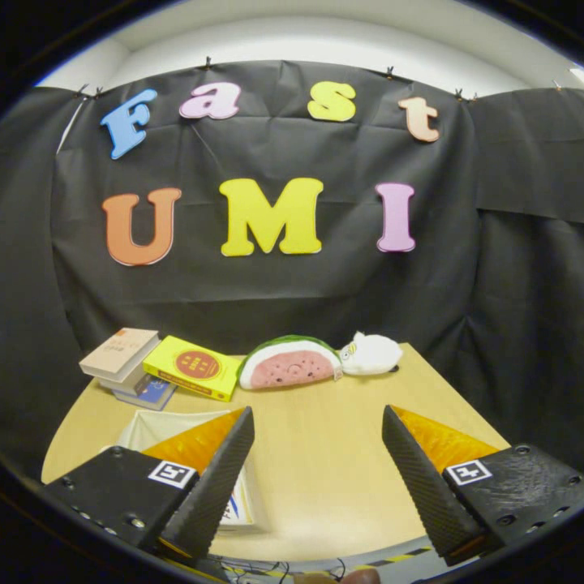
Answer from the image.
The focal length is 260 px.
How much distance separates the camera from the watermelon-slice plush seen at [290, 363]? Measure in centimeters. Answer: 68.3
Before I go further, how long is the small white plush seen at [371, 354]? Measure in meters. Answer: 0.192
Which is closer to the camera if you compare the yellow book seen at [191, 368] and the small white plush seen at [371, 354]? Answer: yellow book
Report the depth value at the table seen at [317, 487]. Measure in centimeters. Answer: 36.5
